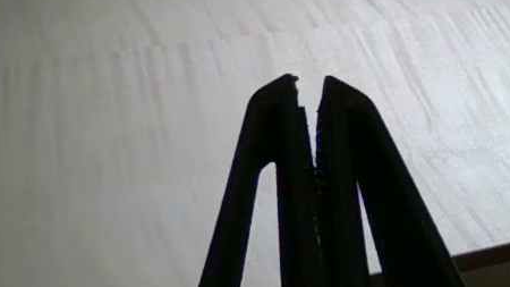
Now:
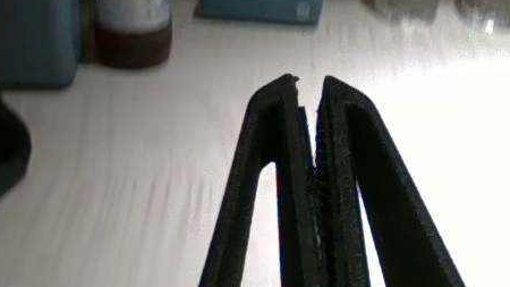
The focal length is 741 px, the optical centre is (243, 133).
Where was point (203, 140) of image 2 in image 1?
[3, 15]
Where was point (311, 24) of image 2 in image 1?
out of view
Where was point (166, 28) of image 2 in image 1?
out of view
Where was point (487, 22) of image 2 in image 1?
out of view
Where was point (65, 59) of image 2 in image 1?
out of view
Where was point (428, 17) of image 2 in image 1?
out of view
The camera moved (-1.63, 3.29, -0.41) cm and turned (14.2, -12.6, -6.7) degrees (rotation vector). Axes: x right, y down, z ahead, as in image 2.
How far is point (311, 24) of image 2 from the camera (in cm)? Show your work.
Same point in image 1: out of view, so can't triangulate
Depth ≈ 69.4 cm
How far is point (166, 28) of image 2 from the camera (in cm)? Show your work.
Same point in image 1: out of view, so can't triangulate
Depth ≈ 60.2 cm
